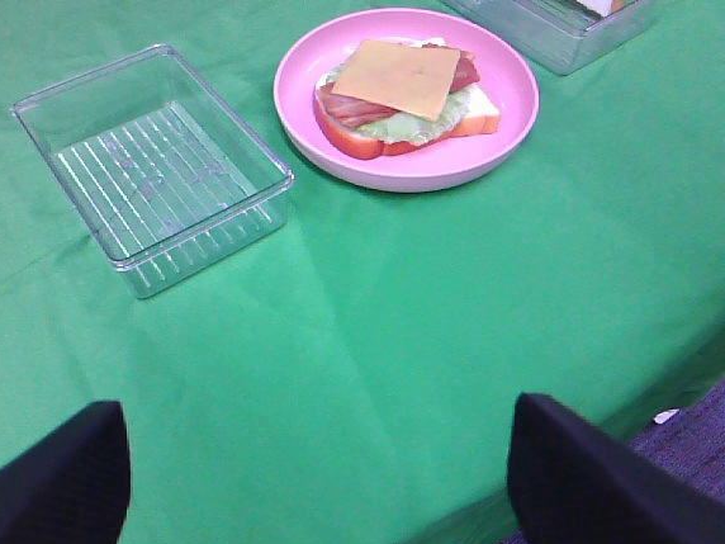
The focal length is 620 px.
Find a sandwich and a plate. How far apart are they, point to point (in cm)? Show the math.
Sandwich: pixel (399, 98), depth ~ 49.3 cm
Plate: pixel (455, 161), depth ~ 49.0 cm
Offset across the image ~ 6.6 cm
Depth offset = 49.3 - 49.0 = 0.3 cm
Straight-line distance = sqrt(offset across the image**2 + depth offset**2) = sqrt(6.6**2 + 0.3**2) = 6.6 cm
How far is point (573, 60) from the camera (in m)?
0.55
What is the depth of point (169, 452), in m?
0.36
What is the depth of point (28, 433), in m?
0.37
